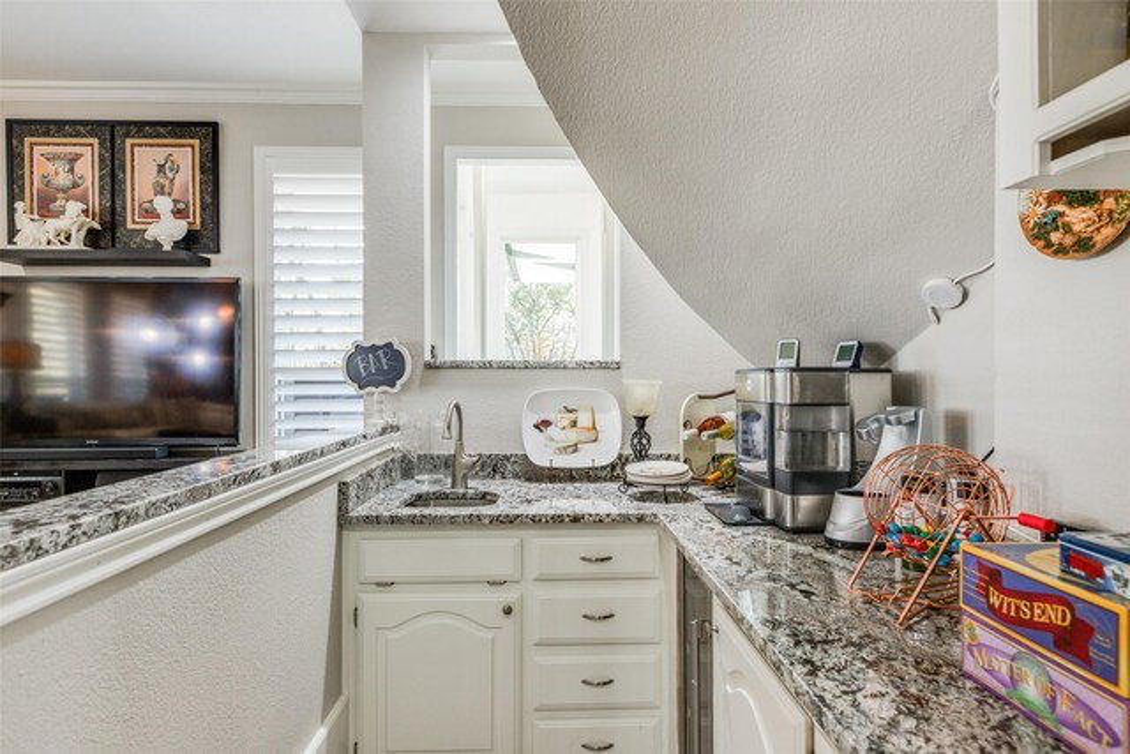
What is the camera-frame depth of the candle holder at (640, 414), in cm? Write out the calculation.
Edge pixels: (642, 379), (642, 460)
Physical size across the view ≈ 31.3 cm
Apparent size = 460 - 379 = 81 px
Focal length ≈ 630 px
Distance = focal length · physical size / apparent size = 630 · 31.3 / 81 = 243.4 cm
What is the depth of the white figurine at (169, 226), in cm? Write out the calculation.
Edge pixels: (165, 195), (165, 251)
Physical size across the view ≈ 27.9 cm
Apparent size = 251 - 195 = 56 px
Distance = focal length · physical size / apparent size = 630 · 27.9 / 56 = 313.9 cm
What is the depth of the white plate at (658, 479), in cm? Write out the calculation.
Edge pixels: (625, 479), (691, 479)
Physical size across the view ≈ 22.7 cm
Apparent size = 691 - 625 = 66 px
Distance = focal length · physical size / apparent size = 630 · 22.7 / 66 = 216.7 cm
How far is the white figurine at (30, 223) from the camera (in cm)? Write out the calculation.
Edge pixels: (22, 201), (22, 247)
Physical size across the view ≈ 23.0 cm
Apparent size = 247 - 201 = 46 px
Distance = focal length · physical size / apparent size = 630 · 23.0 / 46 = 315.0 cm
